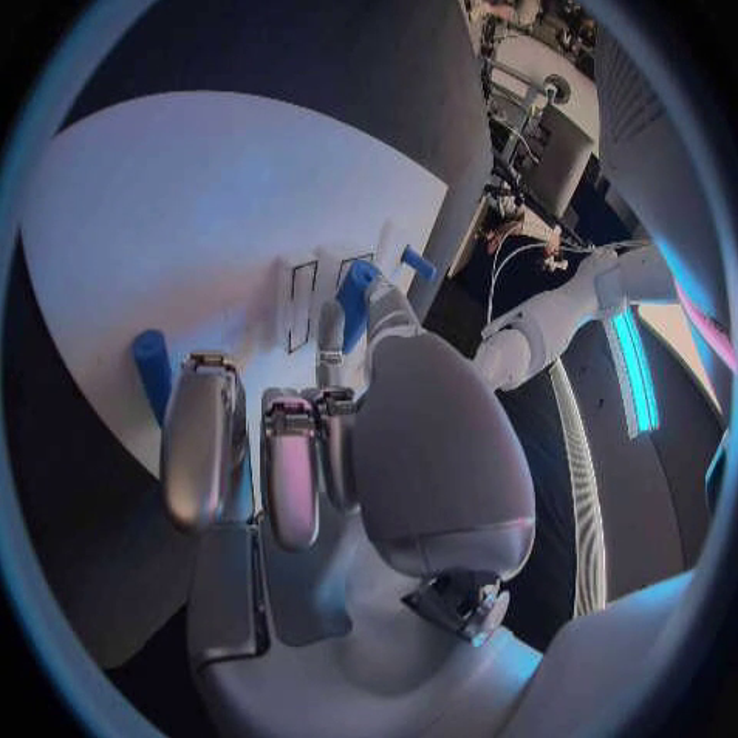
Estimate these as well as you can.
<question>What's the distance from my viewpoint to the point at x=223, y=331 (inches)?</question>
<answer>Roughly 3.8 in</answer>
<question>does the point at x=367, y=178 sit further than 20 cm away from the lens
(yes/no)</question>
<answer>No</answer>
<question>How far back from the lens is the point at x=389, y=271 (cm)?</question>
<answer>Roughly 22.9 cm</answer>
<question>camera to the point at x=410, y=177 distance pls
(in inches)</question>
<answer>Roughly 6.6 in</answer>
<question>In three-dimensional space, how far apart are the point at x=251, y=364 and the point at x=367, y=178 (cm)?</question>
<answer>Roughly 13.4 cm</answer>
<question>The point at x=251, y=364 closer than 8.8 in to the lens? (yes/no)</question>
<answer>Yes</answer>
